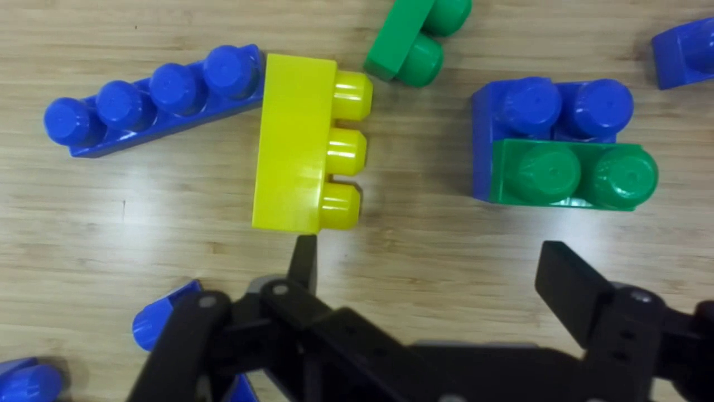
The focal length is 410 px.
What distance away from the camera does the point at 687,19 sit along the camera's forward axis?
9.27 inches

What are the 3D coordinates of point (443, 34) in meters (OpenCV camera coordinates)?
(0.049, -0.094, 0.229)

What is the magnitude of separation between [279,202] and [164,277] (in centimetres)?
10.5

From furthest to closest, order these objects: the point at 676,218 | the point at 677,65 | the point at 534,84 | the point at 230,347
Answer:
the point at 676,218, the point at 677,65, the point at 534,84, the point at 230,347

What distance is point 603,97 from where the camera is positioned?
0.184m

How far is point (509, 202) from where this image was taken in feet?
0.622

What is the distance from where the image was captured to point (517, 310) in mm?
259

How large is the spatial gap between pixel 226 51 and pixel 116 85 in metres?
0.062

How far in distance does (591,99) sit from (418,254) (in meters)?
0.127

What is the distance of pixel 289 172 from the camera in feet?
0.734

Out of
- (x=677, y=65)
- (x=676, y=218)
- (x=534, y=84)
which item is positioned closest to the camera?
(x=534, y=84)

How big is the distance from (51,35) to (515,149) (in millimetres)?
281

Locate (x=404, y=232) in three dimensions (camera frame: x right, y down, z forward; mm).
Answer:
(30, 19, 257)

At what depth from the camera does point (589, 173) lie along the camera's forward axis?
0.177 meters

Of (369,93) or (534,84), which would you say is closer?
(534,84)

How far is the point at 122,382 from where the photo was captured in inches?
10.84

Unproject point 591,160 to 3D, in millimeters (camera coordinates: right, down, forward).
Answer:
(102, -18, 178)

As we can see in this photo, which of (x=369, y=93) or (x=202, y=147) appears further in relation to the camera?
(x=202, y=147)

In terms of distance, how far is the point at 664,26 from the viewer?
23.6 centimetres

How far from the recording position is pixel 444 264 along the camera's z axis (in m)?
0.258

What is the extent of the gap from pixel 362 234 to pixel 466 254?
2.60 inches

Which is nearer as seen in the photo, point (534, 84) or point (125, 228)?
point (534, 84)
